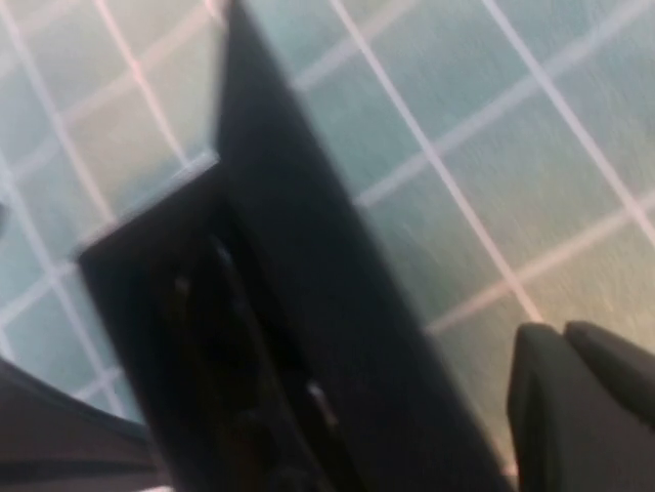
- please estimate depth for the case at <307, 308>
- Around 18.9 cm.
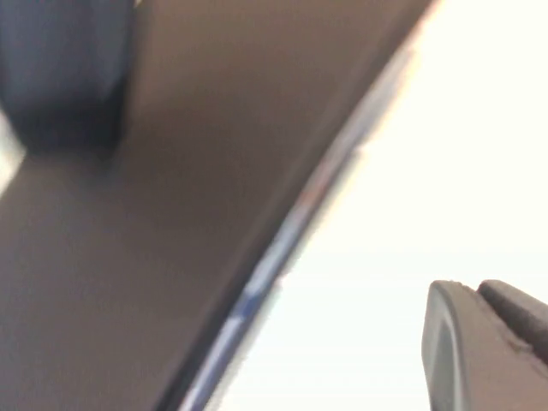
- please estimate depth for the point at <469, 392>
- Around 6.7 cm.
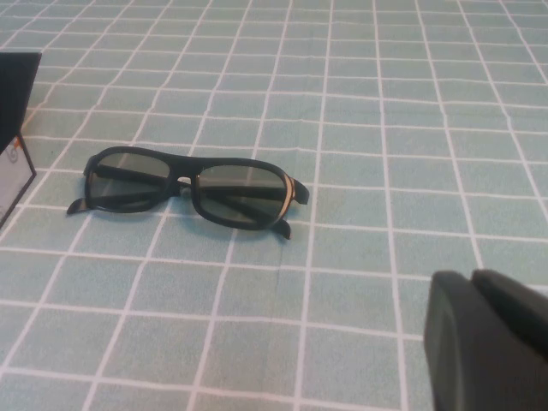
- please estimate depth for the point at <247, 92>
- Around 45.4 cm.
